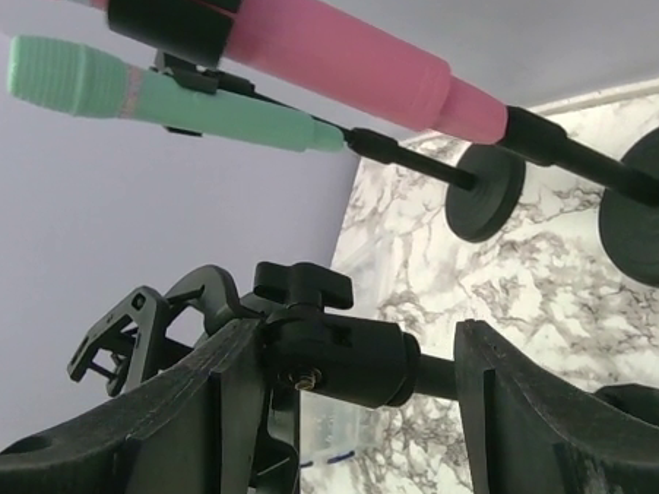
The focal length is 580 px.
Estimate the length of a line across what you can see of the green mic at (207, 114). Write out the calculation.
Real span: about 23.4 cm
Edges: (11, 62), (341, 150)
Span in the image = sqrt((341 - 11)^2 + (150 - 62)^2) = 342 px
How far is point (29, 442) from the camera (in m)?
0.07
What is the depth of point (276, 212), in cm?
92.0
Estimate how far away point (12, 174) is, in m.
0.77
